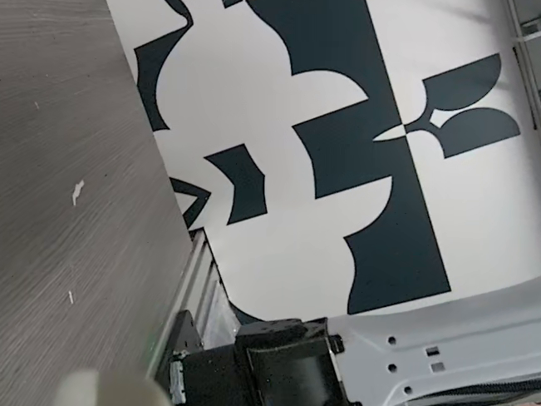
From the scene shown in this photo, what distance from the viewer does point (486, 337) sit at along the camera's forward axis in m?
0.441

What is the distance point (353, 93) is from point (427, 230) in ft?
0.625

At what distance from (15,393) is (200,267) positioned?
1.480 ft

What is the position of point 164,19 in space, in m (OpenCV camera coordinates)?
(-0.142, -0.229, 0.721)

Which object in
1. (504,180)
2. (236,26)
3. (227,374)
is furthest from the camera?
(504,180)

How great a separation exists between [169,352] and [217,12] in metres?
0.415

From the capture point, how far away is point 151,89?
0.744 meters

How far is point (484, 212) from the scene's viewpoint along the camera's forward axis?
2.581ft

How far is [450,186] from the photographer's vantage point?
0.778 m

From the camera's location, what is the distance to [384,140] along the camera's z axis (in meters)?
0.763

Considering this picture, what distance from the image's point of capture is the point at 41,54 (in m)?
0.423

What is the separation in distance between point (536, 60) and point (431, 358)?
1.332 feet

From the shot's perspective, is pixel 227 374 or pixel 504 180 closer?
pixel 227 374

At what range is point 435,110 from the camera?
0.753 metres

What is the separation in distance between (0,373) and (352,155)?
1.868ft

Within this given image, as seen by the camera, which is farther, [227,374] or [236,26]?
[236,26]

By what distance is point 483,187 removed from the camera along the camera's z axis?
0.778 meters

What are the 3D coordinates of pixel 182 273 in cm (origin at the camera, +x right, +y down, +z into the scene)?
(-10.6, 7.6, 65.2)

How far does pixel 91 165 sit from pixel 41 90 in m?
0.085

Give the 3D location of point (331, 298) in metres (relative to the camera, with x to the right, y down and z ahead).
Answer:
(0.073, 0.119, 0.818)

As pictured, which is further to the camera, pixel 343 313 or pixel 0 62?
pixel 343 313

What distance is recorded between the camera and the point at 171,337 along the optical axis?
1.768 feet

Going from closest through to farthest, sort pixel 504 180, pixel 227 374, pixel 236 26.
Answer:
pixel 227 374
pixel 236 26
pixel 504 180
